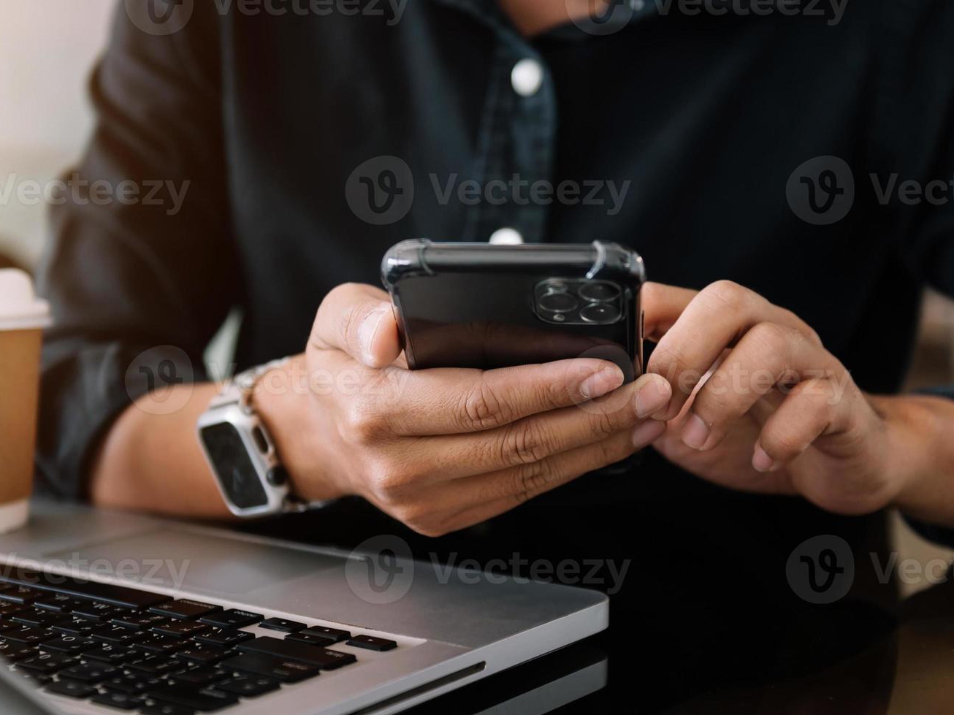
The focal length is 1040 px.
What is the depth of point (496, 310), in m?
0.417
